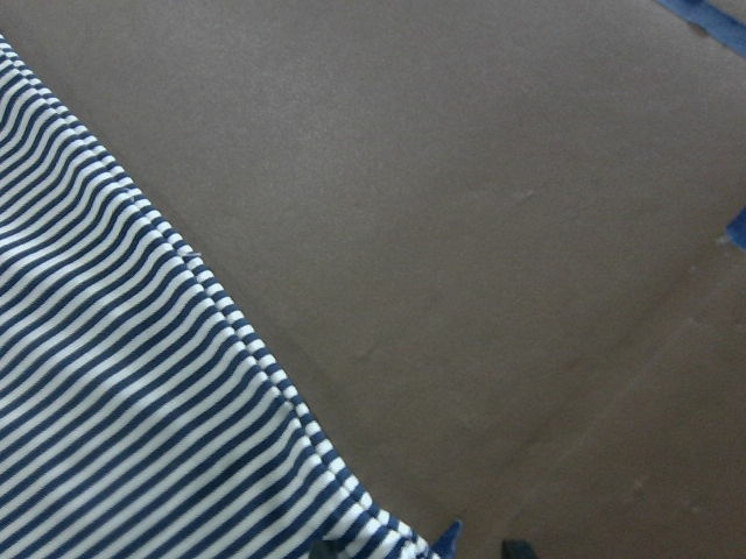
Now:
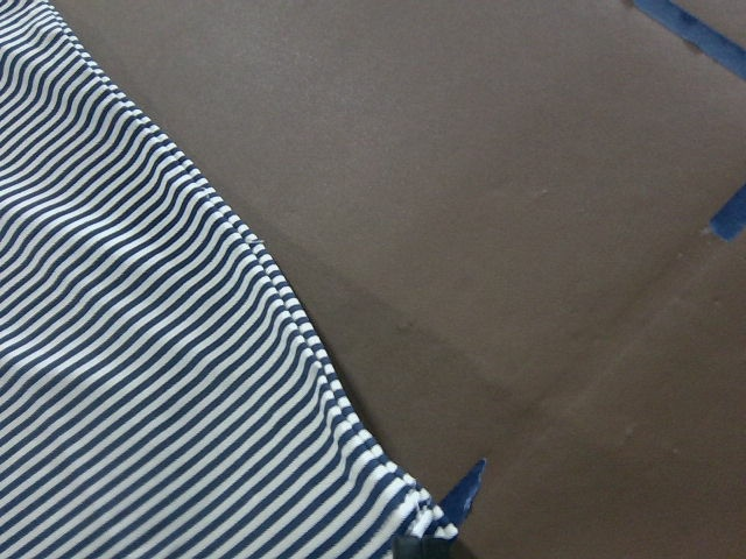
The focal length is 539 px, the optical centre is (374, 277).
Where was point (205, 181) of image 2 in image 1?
[130, 180]
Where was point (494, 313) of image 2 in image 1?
[471, 338]
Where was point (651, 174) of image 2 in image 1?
[654, 172]
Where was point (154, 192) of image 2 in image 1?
[67, 194]
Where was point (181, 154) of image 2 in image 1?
[101, 149]
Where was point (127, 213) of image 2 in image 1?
[34, 218]
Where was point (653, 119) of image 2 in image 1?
[655, 110]
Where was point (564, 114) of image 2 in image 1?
[552, 104]
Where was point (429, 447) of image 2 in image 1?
[391, 507]
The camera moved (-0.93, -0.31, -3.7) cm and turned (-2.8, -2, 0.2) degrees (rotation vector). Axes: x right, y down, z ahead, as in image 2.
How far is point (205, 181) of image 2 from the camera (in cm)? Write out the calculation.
Same point in image 1: (130, 180)
Lens distortion: small
With the camera's turn undone = (130, 180) rotated by (2.8, 2, -0.2) degrees = (150, 155)
Parallax in x = 150 - 205 = -55 px
Pixels from centre = 150 - 374 = -224 px
Depth = (focal length * move right - pixels from centre * move ahead) / parallax = (539 * (-0.93) - (-224) * (-3.7)) / (-55) = (-501.27 - 828.8) / (-55) = -1330.07 / (-55) = 24.2 cm
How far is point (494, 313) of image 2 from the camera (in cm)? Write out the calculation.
Same point in image 1: (471, 338)
Lens distortion: small
With the camera's turn undone = (471, 338) rotated by (2.8, 2, -0.2) degrees = (490, 311)
Parallax in x = 490 - 494 = -4 px, too small to triangulate
Depth by eye ≈ 20.4 cm
